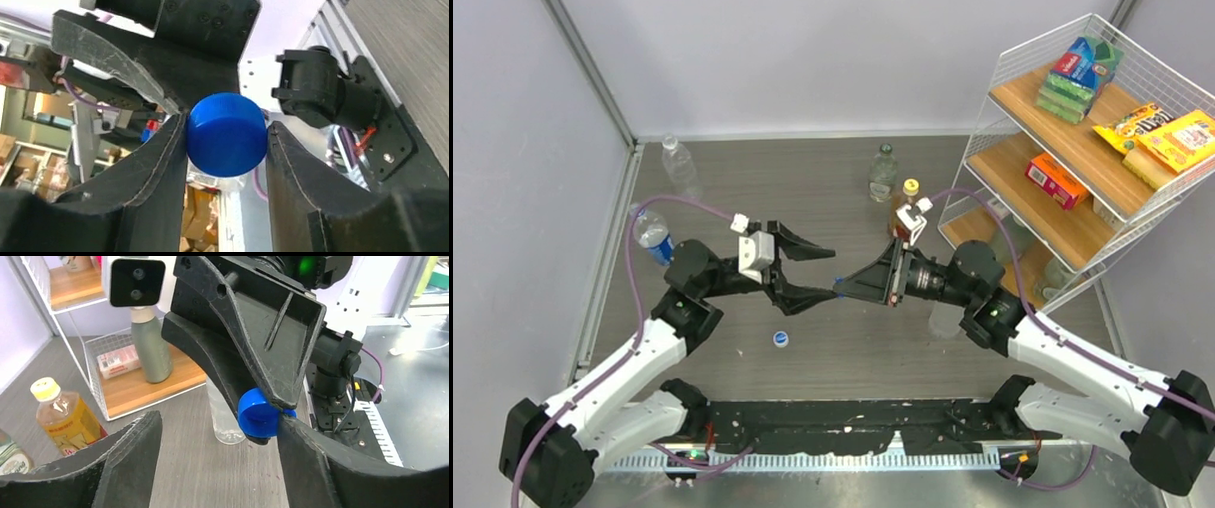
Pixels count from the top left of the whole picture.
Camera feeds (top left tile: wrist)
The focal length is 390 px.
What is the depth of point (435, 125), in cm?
42.8
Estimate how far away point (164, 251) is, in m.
0.095
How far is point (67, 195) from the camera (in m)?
0.072
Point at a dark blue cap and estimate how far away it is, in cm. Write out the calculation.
Location: (228, 132)
Opposite edges: (227, 92), (227, 178)
Apparent size = 178 - 92 = 86 px
Real size: about 3.1 cm
Depth = focal length * real size / apparent size = 390 * 3.1 / 86 = 14.1 cm
